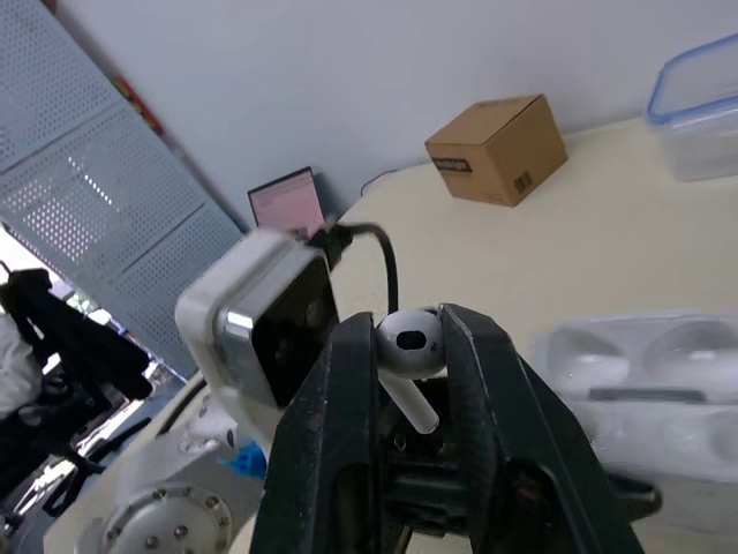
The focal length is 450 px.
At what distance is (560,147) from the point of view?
1.796 ft

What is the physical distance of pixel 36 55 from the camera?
1161 millimetres

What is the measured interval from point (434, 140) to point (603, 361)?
0.527 metres

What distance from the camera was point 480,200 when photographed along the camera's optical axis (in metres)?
0.598

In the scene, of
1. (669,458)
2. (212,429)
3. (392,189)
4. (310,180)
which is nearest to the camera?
(669,458)

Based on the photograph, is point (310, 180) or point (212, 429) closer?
point (212, 429)

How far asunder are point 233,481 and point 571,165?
1.674 ft

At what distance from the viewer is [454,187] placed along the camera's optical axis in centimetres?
63.3

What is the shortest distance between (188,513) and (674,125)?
17.84 inches

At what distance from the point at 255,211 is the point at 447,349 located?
49.59 inches

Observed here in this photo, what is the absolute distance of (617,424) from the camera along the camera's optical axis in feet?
0.389

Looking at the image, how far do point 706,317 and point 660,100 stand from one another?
390 millimetres

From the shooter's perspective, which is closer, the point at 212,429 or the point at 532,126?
the point at 212,429

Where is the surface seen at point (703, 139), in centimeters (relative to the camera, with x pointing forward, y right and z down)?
(37.5, 28.0, -11.7)

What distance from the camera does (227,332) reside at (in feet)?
0.435

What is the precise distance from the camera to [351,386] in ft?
0.234

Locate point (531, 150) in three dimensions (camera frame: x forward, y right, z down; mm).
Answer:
(533, 190, -152)

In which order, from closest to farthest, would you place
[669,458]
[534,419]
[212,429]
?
[534,419], [669,458], [212,429]

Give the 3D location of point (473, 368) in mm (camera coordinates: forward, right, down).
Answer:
(75, 17, 15)

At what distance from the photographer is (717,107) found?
0.356m

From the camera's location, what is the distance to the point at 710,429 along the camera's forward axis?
4.00 inches

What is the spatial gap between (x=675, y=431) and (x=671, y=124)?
0.371 m
